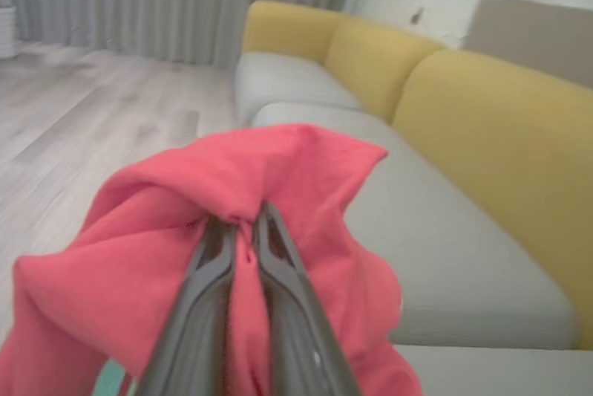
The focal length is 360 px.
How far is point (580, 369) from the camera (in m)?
0.51
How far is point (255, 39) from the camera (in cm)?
254.4
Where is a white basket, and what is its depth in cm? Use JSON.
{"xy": [1, 16], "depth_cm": 243.8}
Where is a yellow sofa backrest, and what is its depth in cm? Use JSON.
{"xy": [591, 174], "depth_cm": 73.3}
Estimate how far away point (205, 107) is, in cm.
234.7
